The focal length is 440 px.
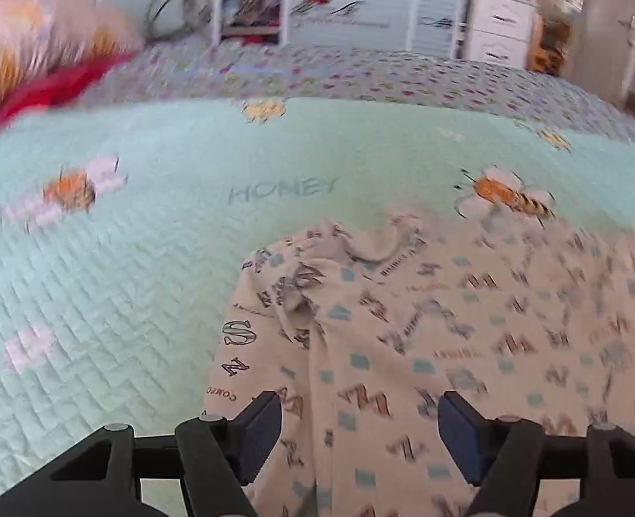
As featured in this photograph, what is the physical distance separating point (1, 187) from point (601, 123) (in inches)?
53.94

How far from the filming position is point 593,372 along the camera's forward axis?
282mm

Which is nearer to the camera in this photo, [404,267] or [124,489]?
[124,489]

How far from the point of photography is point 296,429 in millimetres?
235

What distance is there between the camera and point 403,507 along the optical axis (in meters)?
0.204

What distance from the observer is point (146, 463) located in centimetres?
8.3

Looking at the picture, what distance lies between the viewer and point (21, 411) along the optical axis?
23.9cm

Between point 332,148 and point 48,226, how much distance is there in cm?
39.5

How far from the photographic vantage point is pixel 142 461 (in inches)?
3.25

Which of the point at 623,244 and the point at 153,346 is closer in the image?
the point at 153,346

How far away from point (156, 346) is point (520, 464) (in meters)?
0.283

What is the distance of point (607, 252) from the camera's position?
1.249 feet

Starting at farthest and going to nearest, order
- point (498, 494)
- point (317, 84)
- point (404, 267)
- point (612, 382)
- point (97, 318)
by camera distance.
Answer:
1. point (317, 84)
2. point (404, 267)
3. point (97, 318)
4. point (612, 382)
5. point (498, 494)

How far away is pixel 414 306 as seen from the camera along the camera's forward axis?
0.344m

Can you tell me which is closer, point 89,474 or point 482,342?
point 89,474

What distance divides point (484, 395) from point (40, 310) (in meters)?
0.367

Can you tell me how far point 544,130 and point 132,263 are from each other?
831 mm

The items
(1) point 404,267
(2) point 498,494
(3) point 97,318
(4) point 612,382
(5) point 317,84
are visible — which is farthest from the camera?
(5) point 317,84

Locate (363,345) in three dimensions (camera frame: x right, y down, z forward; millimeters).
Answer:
(31, 60, 292)

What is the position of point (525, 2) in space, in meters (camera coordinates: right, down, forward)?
(1.139, -1.511, 1.957)

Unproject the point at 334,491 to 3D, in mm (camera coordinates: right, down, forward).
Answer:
(7, 124, 208)

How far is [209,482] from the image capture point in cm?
7.0

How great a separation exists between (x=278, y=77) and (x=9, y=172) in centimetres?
64.8
